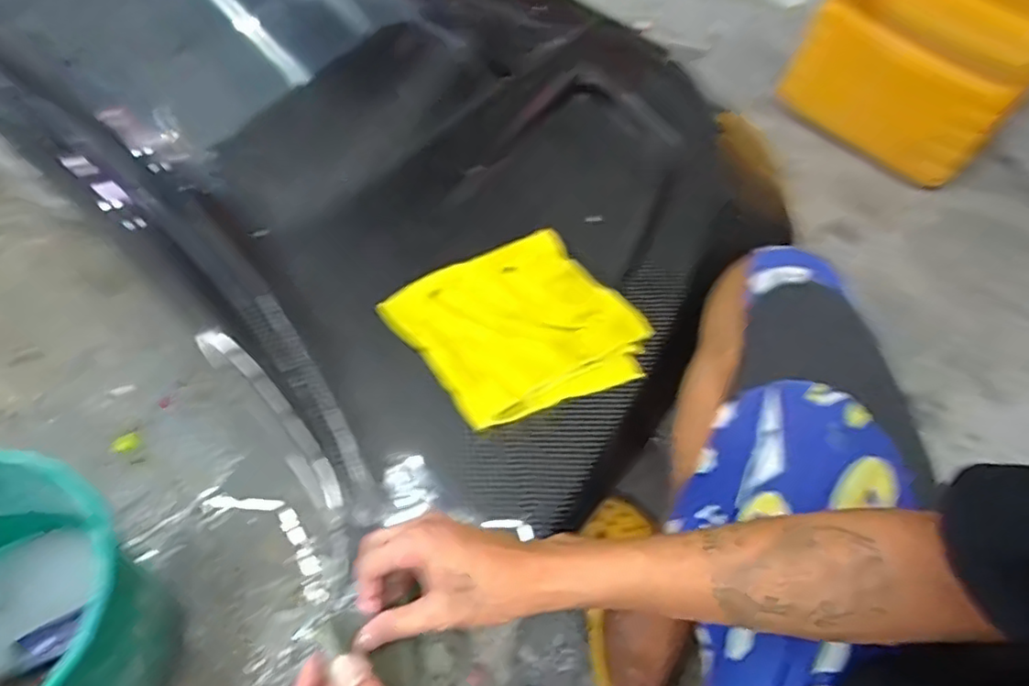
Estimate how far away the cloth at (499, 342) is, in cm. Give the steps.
Edges: (377, 307), (653, 332)
Real span ≈ 28.7 cm
Span in the image = √((653 - 377)² + (332 - 307)²) = 277 px
Focal length ≈ 630 px
Depth = focal length · real span / span in the image = 630 · 28.7 / 277 = 65.3 cm
